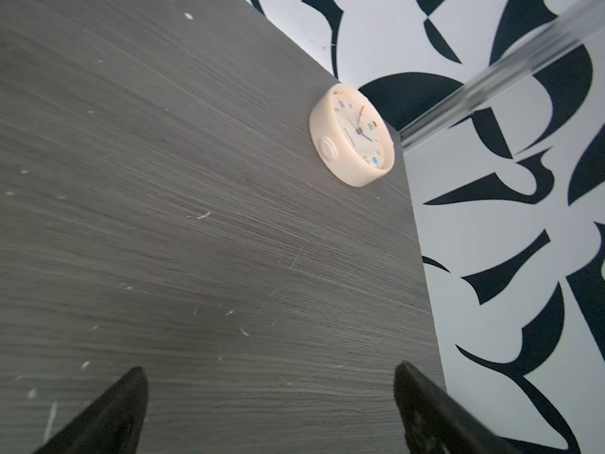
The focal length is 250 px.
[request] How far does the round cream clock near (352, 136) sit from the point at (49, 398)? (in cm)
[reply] The distance of the point at (49, 398) from the round cream clock near (352, 136) is about 31.9 cm.
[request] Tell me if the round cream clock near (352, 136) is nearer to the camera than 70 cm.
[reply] yep
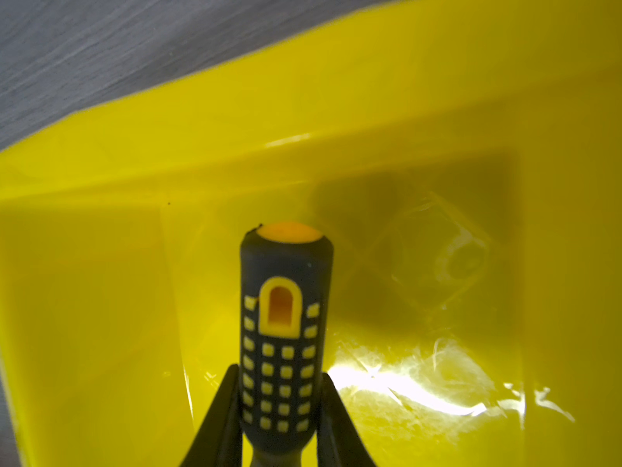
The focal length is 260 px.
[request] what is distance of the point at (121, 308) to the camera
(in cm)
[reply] The camera is separated from the point at (121, 308) by 10.9 cm.
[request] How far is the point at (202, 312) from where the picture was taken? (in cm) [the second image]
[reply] The camera's distance to the point at (202, 312) comes out to 14.1 cm.
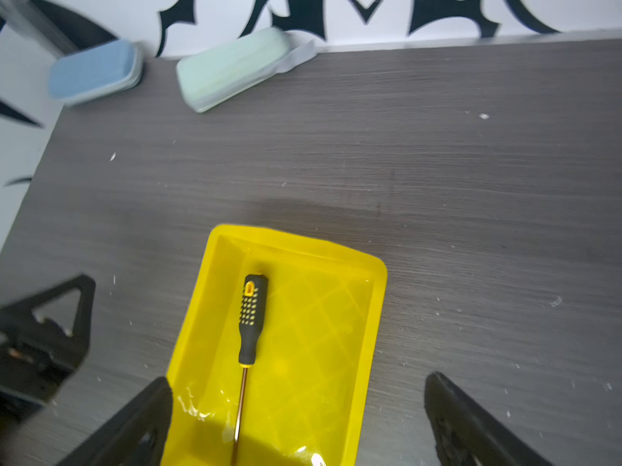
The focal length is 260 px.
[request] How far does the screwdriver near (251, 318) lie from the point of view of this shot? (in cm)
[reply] The depth of the screwdriver near (251, 318) is 28.1 cm.
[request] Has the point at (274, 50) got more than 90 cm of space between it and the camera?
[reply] nope
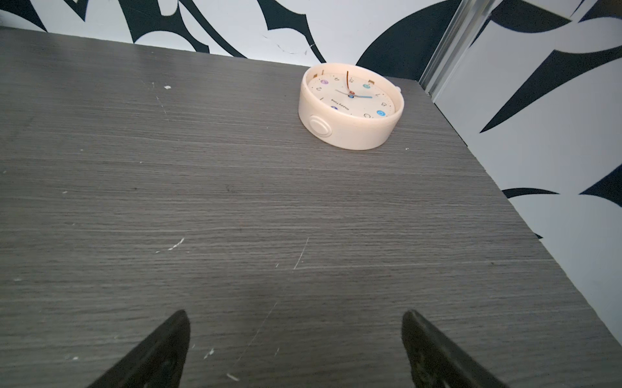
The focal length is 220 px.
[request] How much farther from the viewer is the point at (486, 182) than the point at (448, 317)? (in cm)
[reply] The depth of the point at (486, 182) exceeds that of the point at (448, 317) by 11.1 cm.
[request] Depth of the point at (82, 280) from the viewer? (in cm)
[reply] From the look of it, the point at (82, 280) is 13.6 cm from the camera.
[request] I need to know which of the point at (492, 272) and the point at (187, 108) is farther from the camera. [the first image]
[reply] In terms of distance to the camera, between the point at (492, 272) and the point at (187, 108) the larger belongs to the point at (492, 272).
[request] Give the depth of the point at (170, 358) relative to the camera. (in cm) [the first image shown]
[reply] The z-distance from the camera to the point at (170, 358) is 14.4 cm.
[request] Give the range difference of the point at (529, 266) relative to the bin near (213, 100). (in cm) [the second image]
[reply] Taking the bin near (213, 100) as the reference, the point at (529, 266) is farther away by 4.4 cm.
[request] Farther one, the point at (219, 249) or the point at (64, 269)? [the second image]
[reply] Of the point at (219, 249) and the point at (64, 269), the one sitting further away is the point at (219, 249).
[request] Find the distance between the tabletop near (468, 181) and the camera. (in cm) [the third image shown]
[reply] The camera's distance to the tabletop near (468, 181) comes out to 30.7 cm.
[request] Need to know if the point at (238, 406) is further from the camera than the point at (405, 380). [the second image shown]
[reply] nope
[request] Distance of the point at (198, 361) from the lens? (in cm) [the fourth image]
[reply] The camera sees the point at (198, 361) at a depth of 12.1 cm.
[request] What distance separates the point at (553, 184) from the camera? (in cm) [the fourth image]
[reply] The point at (553, 184) appears at a camera distance of 25.1 cm.
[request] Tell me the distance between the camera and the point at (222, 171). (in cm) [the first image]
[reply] The image puts the point at (222, 171) at a depth of 21.1 cm.
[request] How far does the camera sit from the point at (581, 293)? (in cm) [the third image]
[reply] Measured from the camera, the point at (581, 293) is 25.6 cm away.
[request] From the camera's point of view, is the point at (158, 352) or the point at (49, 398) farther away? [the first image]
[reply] Between the point at (158, 352) and the point at (49, 398), the one that lies farther from the camera is the point at (158, 352).
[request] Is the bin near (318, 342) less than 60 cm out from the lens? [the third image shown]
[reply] yep
